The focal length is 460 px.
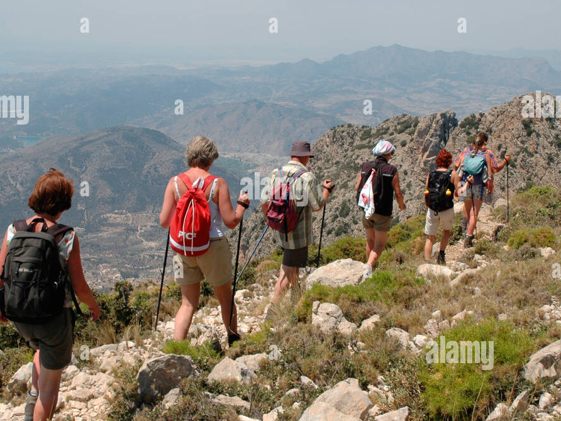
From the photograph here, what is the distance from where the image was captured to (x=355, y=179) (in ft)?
167

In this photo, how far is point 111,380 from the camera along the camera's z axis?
5.01 m

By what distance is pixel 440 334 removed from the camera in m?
5.19

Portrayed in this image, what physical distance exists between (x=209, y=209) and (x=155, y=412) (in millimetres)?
2029

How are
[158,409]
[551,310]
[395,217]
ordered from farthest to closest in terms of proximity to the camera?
[395,217] → [551,310] → [158,409]

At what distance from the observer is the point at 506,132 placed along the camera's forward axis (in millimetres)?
44516

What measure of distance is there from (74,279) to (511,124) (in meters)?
48.1

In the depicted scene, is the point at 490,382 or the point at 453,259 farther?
the point at 453,259

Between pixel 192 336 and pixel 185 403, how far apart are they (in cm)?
236

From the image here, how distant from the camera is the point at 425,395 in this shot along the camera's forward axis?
4.02 m

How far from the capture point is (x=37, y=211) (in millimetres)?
3585

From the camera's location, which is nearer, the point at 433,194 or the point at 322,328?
the point at 322,328

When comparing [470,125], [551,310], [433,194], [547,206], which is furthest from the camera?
[470,125]

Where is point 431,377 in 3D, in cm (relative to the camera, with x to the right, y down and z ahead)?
(134, 148, 410)

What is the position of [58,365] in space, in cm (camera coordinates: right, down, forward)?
(-188, 131, 386)

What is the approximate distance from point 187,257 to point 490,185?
7.25 metres

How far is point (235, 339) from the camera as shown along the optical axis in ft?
19.5

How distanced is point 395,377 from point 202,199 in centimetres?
259

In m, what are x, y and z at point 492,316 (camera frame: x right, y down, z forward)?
(2.52, 1.26, 5.51)

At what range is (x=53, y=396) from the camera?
4082 mm

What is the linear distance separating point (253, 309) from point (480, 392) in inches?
160

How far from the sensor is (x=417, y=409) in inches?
157

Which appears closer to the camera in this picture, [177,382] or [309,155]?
[177,382]
